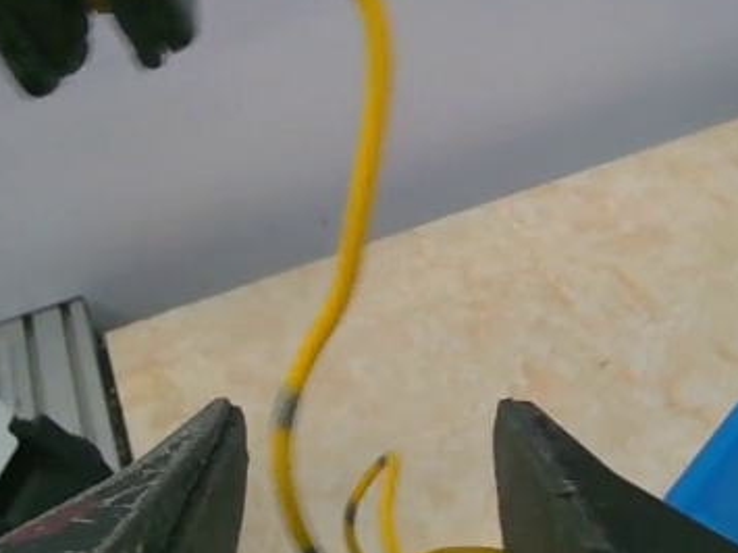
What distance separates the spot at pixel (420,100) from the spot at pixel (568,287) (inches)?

8.0 inches.

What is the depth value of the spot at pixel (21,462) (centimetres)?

41.3 centimetres.

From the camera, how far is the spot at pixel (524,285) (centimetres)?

68.5 centimetres.

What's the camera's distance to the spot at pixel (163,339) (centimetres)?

69.3 centimetres.

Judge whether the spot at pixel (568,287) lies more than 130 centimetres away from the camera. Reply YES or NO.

NO.

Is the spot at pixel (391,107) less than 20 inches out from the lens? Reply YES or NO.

NO.

